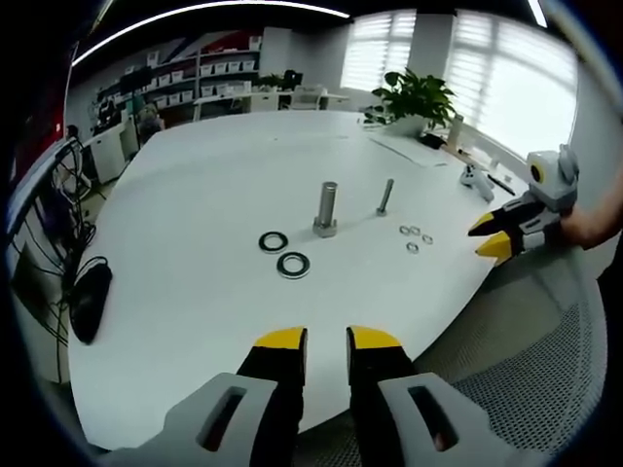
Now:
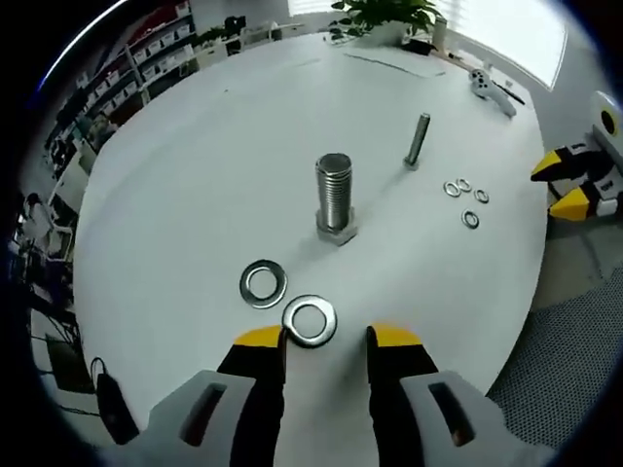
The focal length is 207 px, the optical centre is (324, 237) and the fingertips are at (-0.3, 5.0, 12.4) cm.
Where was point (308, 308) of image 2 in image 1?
[295, 259]
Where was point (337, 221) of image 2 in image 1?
[326, 219]
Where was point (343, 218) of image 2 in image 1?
[328, 218]
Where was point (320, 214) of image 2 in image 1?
[317, 216]
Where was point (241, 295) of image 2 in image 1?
[259, 245]
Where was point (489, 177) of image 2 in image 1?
[438, 231]
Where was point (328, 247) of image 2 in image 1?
[316, 236]
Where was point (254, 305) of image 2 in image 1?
[265, 250]
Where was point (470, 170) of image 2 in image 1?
[425, 224]
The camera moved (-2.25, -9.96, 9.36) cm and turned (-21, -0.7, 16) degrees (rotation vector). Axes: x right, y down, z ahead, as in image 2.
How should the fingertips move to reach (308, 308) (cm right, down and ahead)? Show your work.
Match in image 1: (295, 259)
Lens distortion: small
With the camera's turn undone = (295, 259) rotated by (21, 0.7, -16) degrees = (294, 190)
Parallax in y = 190 - 308 = -118 px
Pixels from centre = 190 - 237 = -47 px
Depth = (focal length * move down - pixels from centre * move ahead) / parallax = (207 * (-9.96) - (-47) * 9.36) / (-118) = (-2061.72 - (-439.92)) / (-118) = -1621.8 / (-118) = 13.7 cm
Right of the camera: about -1.1 cm
Down from the camera: about 4.9 cm
Offset = (right, down, depth) - fingertips = (-1.1, 4.9, 13.7) - (-0.3, 5.0, 12.4) = (-0.8, -0.1, 1.3) cm
Between the fingers? maybe
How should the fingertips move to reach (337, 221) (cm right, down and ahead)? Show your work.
Match in image 1: (326, 219)
Lens distortion: small
With the camera's turn undone = (326, 219) rotated by (21, 0.7, -16) degrees = (312, 137)
Parallax in y = 137 - 221 = -84 px
Pixels from centre = 137 - 237 = -100 px
Depth = (focal length * move down - pixels from centre * move ahead) / parallax = (207 * (-9.96) - (-100) * 9.36) / (-84) = (-2061.72 - (-936)) / (-84) = -1125.72 / (-84) = 13.4 cm
Right of the camera = (x - centre x) * depth / focal length = (337 - 324) * 13.4 / 207 = 0.8 cm
Down from the camera = (y - centre y) * depth / focal length = (221 - 237) * 13.4 / 207 = -1.0 cm
Offset = (right, down, depth) - fingertips = (0.8, -1.0, 13.4) - (-0.3, 5.0, 12.4) = (1.1, -6.0, 1.0) cm
Between the fingers? no
